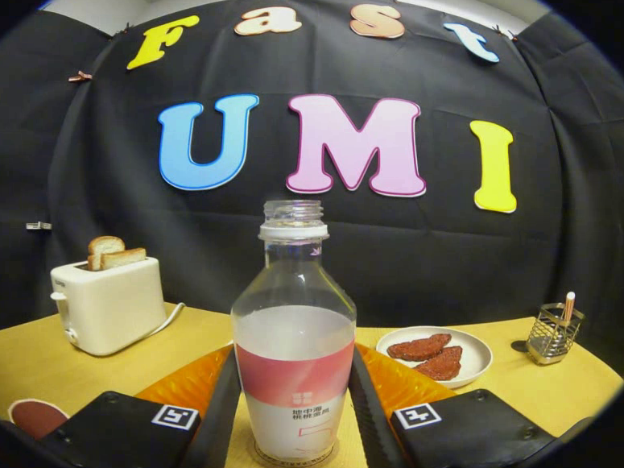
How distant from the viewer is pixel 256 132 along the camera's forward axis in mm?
626

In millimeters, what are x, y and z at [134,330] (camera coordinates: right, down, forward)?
(-330, 207, 379)

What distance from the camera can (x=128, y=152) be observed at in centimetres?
67.5

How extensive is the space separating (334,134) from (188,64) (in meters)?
0.60

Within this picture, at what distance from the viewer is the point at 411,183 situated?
0.60m

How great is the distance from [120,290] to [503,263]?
898mm

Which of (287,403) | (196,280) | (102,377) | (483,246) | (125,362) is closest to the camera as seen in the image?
(287,403)

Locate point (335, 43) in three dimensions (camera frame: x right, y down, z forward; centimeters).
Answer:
(8.0, -65.3, 58.8)

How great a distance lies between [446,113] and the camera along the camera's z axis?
22.79 inches

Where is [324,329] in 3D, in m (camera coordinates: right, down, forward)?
(0.006, 0.046, 0.104)

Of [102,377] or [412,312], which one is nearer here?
[102,377]

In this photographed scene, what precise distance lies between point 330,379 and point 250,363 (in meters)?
0.04

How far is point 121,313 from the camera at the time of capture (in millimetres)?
356

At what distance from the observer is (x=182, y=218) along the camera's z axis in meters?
0.67

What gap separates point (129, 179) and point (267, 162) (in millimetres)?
474

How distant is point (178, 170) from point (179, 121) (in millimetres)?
181

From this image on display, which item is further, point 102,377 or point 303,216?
point 102,377

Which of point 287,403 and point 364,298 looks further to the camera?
point 364,298

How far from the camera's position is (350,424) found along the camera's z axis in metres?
0.20

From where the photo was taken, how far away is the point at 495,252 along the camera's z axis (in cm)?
59.2

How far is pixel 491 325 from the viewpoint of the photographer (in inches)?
18.71

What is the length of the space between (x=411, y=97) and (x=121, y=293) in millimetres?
837

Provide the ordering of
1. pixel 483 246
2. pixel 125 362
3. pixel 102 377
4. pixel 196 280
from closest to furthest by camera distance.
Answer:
pixel 102 377, pixel 125 362, pixel 483 246, pixel 196 280
